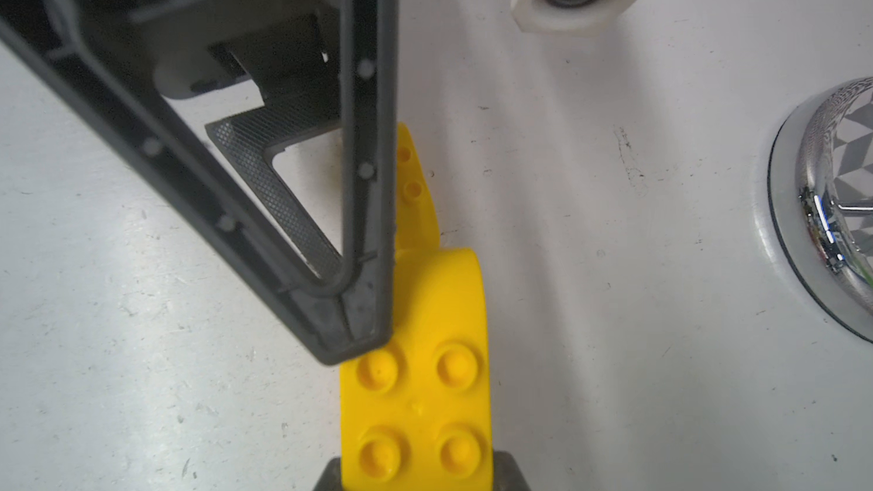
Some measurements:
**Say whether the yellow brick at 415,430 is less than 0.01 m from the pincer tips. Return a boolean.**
false

